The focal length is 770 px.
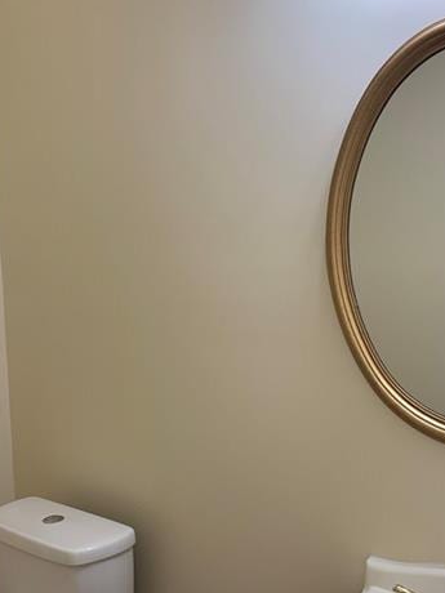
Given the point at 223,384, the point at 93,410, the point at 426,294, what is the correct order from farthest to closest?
the point at 93,410 > the point at 223,384 > the point at 426,294

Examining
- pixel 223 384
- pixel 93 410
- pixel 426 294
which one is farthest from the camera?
pixel 93 410

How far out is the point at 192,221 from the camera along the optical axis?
69.6 inches

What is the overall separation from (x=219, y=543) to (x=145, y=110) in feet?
3.37

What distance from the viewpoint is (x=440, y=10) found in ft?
4.45

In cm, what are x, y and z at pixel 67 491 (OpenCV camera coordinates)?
(-43, 55, 216)

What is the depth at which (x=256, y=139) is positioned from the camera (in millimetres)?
1634

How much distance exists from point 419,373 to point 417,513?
10.5 inches

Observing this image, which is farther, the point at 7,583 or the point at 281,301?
the point at 7,583

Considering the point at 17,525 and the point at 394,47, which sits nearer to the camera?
the point at 394,47

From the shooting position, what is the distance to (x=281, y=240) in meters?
1.60

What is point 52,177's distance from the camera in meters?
2.11

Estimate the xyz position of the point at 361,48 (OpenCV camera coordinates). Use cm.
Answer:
(26, -46, 146)

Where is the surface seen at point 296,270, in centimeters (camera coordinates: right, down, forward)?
(15, -5, 158)

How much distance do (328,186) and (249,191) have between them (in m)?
0.20

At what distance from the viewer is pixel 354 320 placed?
4.85 feet

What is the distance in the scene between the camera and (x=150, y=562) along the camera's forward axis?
1.94 meters

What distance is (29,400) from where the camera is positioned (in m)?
2.26

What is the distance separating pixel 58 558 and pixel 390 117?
121cm

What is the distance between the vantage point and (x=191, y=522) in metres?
1.83

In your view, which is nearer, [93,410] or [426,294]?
[426,294]

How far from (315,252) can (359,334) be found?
194 millimetres

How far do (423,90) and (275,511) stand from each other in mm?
905
